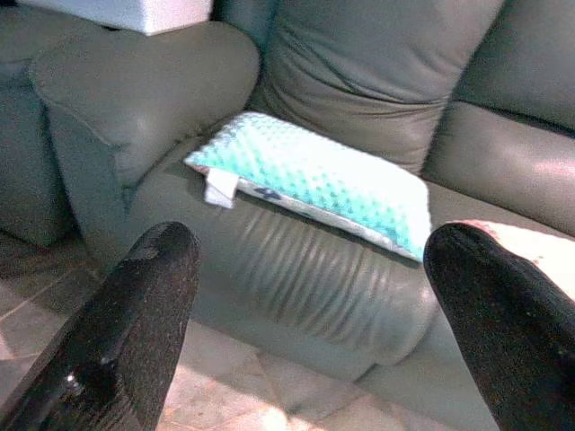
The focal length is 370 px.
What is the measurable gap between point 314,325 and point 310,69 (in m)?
0.637

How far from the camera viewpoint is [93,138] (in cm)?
58.5

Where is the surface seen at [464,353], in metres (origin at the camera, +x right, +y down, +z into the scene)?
(0.041, 0.033, 0.085)

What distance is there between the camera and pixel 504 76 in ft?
3.001

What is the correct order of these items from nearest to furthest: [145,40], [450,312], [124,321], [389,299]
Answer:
[124,321] < [450,312] < [389,299] < [145,40]

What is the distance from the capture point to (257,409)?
81.5 cm

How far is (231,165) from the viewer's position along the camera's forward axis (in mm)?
613

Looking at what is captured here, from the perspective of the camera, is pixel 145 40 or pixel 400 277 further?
pixel 145 40

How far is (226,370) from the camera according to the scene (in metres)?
0.861

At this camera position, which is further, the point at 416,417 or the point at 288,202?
the point at 416,417

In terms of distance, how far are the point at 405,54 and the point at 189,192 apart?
2.086 feet

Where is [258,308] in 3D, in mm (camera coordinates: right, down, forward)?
(-61, 170, 655)

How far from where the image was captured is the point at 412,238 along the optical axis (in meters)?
0.619

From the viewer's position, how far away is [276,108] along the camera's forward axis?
974 mm

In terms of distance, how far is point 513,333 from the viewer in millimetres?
68

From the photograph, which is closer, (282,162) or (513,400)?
(513,400)

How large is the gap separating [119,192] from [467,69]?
89.2cm

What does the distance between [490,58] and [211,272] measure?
85.8 centimetres

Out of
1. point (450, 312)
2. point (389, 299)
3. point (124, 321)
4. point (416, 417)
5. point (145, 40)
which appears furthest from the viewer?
point (416, 417)

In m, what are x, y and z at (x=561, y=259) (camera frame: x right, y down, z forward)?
(0.465, 0.079, 0.626)

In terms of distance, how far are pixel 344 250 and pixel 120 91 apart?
46.3 cm

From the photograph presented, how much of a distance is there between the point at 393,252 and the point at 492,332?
587 millimetres

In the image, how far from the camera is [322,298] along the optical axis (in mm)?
611
